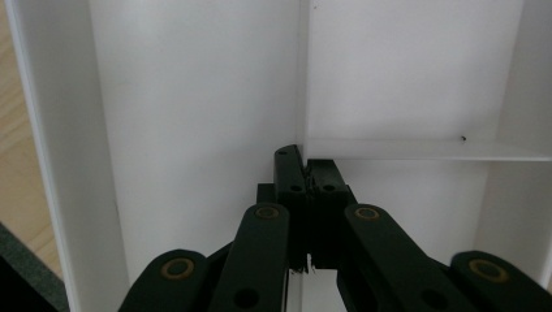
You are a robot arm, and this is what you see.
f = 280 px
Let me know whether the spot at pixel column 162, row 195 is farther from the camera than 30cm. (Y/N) N.
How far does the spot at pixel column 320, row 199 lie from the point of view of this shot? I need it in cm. 7.6cm.
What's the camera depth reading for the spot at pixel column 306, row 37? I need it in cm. 9.8cm.
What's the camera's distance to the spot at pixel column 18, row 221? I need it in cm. 13.3cm.
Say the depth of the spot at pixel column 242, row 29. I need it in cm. 10.7cm.
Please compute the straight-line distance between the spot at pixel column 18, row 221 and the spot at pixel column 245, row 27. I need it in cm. 13.9cm.
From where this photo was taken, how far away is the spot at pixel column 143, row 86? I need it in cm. 11.5cm.
